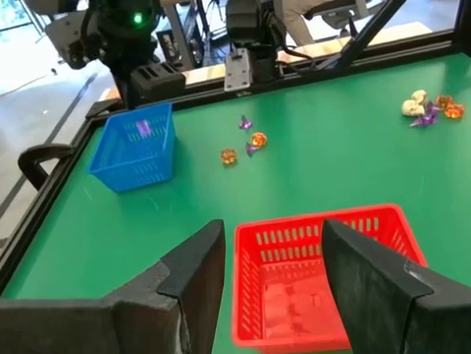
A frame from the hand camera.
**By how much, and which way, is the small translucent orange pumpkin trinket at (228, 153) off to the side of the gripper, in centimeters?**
Maybe 3.5 centimeters to the left.

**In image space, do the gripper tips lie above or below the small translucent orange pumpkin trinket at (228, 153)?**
In the frame, the gripper tips are below the small translucent orange pumpkin trinket at (228, 153).

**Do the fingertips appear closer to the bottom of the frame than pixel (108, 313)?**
No.

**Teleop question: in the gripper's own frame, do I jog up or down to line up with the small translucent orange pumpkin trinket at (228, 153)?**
Move down.

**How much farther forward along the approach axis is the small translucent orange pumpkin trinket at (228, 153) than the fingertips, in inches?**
14.6 inches.

